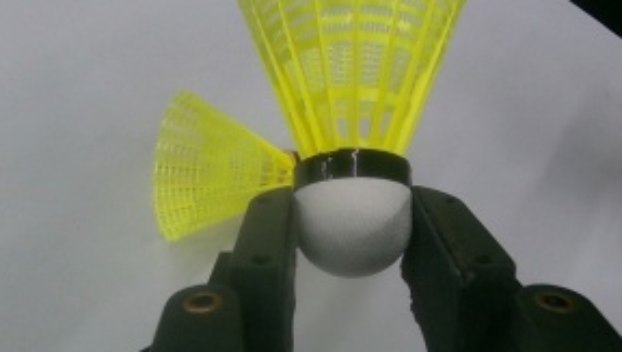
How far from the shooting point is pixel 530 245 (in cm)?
27.7

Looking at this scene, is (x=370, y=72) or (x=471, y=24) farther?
(x=471, y=24)

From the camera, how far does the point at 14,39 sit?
24.8cm

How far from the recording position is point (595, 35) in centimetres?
40.7

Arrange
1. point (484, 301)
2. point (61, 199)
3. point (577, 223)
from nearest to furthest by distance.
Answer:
1. point (484, 301)
2. point (61, 199)
3. point (577, 223)

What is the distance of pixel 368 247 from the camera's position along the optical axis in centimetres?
9.3

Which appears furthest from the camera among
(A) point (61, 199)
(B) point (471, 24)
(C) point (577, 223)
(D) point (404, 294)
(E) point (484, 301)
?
(B) point (471, 24)

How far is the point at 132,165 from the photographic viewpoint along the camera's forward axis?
0.232 metres

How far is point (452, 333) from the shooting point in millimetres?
76

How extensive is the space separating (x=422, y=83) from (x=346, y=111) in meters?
0.017

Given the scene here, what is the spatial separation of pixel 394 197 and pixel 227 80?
0.660ft

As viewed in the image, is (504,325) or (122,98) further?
(122,98)

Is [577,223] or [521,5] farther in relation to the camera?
[521,5]

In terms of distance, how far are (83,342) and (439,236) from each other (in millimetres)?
165

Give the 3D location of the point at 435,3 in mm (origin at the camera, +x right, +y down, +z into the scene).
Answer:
(25, -34, 95)

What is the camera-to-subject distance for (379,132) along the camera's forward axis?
97mm

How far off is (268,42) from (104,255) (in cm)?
15.0

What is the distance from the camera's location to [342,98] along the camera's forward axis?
9.4cm

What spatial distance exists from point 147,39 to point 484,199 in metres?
0.221

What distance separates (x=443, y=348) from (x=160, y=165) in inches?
7.11

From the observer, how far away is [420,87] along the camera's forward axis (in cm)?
9.8

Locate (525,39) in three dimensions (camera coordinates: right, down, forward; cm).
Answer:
(17.1, -10.8, 37.8)

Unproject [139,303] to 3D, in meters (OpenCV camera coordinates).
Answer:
(-0.075, 0.055, 0.200)
